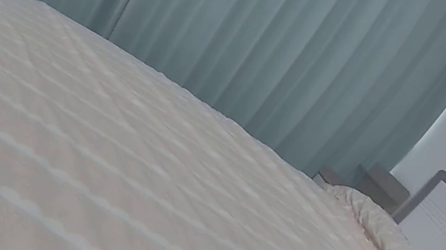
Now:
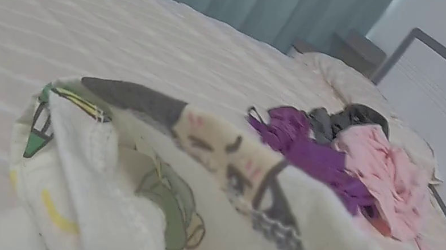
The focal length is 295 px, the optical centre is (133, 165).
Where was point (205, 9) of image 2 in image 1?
[247, 126]
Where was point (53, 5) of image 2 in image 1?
[122, 102]
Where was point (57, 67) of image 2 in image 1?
[137, 190]
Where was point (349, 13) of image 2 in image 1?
[378, 147]
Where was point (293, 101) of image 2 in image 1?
[340, 248]
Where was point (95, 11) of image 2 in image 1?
[162, 118]
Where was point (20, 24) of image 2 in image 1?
[93, 121]
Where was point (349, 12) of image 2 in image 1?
[377, 147]
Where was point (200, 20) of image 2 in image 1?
[249, 142]
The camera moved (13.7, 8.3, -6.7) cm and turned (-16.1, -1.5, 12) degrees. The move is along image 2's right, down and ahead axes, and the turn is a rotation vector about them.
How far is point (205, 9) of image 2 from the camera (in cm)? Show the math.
Same point in image 1: (247, 126)
Lens distortion: too large to triangulate
Depth ≈ 131.0 cm
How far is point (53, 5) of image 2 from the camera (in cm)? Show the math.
Same point in image 1: (122, 102)
Lens distortion: too large to triangulate
Depth ≈ 63.8 cm
